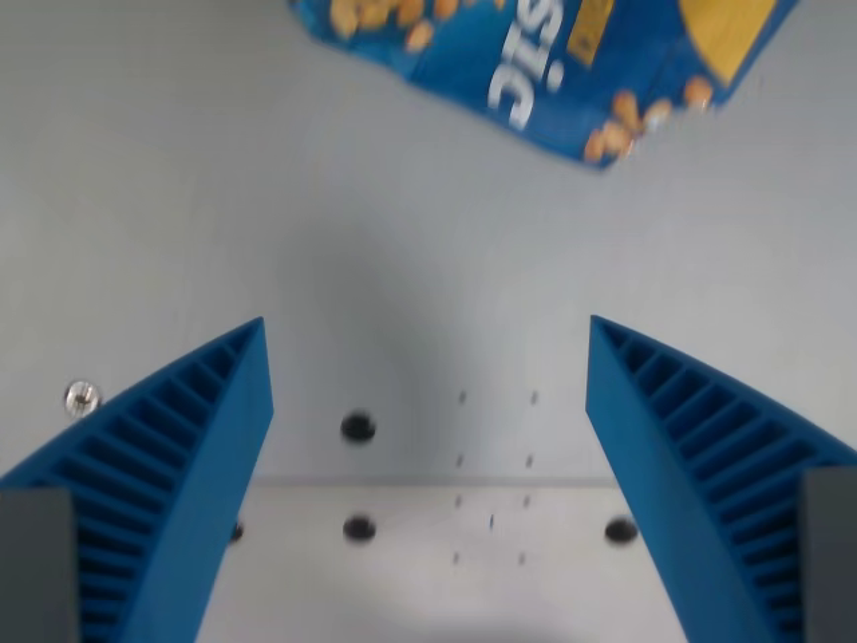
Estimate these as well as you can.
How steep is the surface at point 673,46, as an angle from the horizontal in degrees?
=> 16
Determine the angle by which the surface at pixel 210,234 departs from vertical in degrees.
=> 90
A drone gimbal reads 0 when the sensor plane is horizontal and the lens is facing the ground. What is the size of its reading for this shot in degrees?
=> 23
